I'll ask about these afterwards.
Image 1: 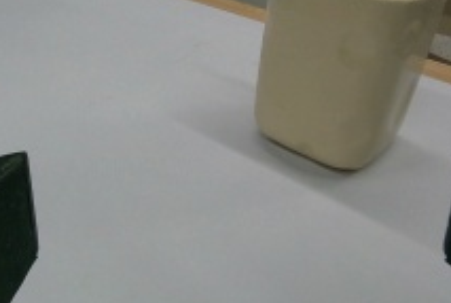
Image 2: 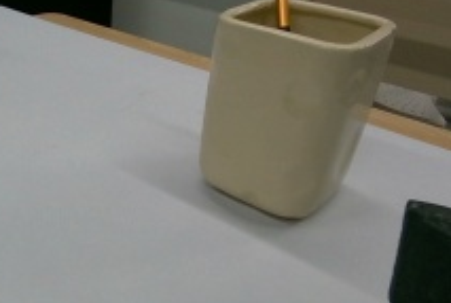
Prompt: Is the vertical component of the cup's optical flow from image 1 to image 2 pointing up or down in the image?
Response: down

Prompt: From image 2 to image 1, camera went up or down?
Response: down

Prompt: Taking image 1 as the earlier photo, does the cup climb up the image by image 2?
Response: no

